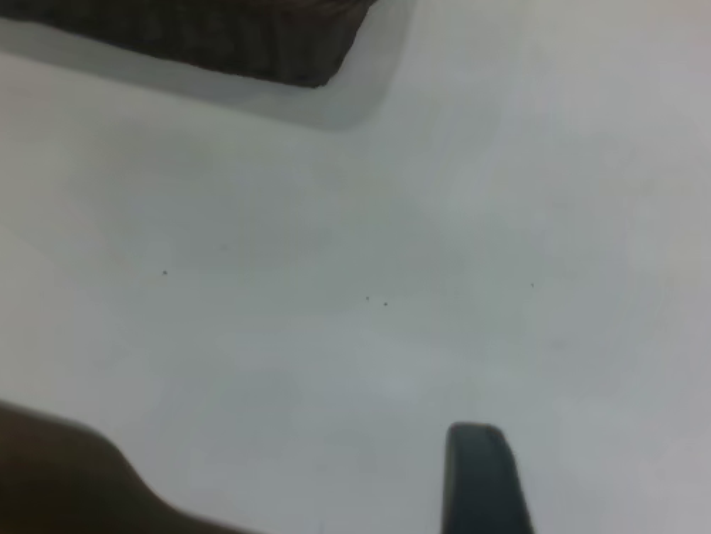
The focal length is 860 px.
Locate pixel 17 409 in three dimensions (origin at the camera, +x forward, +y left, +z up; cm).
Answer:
(42.2, 16.7, -7.0)

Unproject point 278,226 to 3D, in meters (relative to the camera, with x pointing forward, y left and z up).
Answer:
(0.469, 0.042, 0.022)

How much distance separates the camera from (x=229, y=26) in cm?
44.0

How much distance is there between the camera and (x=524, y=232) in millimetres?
477

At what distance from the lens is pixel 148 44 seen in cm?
49.0

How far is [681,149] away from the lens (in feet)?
1.655

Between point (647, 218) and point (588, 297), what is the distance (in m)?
0.061

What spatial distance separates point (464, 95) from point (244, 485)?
255mm

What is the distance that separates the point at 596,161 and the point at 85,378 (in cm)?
30.3

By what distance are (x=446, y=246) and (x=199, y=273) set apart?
134mm

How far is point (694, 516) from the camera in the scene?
1.391 ft

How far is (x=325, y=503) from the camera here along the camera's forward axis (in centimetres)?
41.3

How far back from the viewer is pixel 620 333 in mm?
458

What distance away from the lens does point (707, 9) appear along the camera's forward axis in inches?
21.49

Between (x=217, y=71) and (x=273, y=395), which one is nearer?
(x=273, y=395)

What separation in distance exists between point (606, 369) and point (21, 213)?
31.9 cm

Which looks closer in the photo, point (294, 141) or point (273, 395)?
point (273, 395)

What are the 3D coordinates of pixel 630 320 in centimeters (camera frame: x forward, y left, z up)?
(46.1, -14.4, -2.8)

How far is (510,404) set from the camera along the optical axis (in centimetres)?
43.9

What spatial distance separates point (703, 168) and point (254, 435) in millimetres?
292
